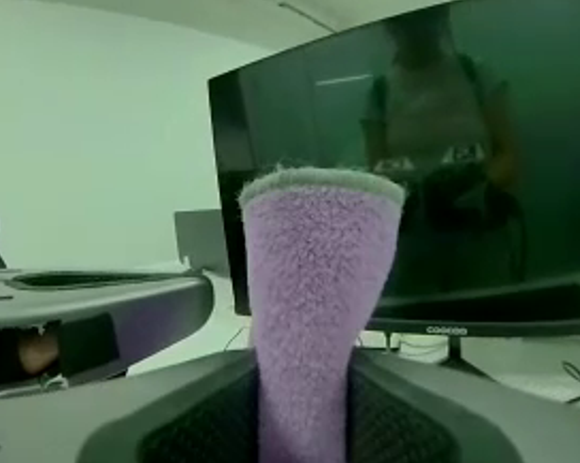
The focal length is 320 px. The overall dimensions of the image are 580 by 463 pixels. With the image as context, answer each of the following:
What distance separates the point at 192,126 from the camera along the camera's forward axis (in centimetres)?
243.8

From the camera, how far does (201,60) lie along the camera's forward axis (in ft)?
8.152

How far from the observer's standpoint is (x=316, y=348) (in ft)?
0.291

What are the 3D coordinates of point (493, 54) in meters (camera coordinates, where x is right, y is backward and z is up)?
(0.202, -0.254, 0.171)

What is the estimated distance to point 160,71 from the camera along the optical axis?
2248 mm

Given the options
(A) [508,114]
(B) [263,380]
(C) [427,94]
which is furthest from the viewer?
(C) [427,94]

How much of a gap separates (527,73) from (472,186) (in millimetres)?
126

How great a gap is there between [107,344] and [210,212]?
107.8 cm

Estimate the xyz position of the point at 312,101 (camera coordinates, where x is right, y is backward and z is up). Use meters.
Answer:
(0.027, -0.365, 0.156)

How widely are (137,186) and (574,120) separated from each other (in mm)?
2346

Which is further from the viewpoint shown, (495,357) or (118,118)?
(118,118)

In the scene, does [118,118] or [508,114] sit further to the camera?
[118,118]

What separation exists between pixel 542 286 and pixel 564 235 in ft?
0.183

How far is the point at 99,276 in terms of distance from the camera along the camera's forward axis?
0.149 meters

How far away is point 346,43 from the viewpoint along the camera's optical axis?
329 mm

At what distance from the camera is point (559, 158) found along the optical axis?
0.799 feet

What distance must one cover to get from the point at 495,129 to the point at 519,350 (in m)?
0.355

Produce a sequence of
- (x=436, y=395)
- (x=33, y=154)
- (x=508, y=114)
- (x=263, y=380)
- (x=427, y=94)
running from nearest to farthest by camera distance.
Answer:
(x=436, y=395), (x=263, y=380), (x=508, y=114), (x=427, y=94), (x=33, y=154)

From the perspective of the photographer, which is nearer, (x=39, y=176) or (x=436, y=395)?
(x=436, y=395)

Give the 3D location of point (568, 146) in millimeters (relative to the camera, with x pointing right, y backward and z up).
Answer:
(263, -237, 74)

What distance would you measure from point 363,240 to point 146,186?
7.735 feet

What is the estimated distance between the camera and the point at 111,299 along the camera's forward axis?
0.114m

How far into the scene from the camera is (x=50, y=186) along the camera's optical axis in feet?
5.756
